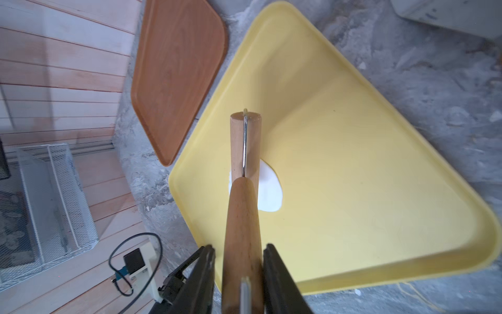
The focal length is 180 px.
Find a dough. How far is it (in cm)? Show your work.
Pixel: (269, 193)
Edges: (269, 211), (271, 168)
Size in the image = sqrt((271 - 269)^2 + (211 - 168)^2) = 43 px
True size: about 5.8 cm
Depth = focal length * true size / size in the image = 180 * 5.8 / 43 = 24.3 cm
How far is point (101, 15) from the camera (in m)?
0.381
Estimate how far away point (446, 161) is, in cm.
12.9
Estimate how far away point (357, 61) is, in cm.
15.5
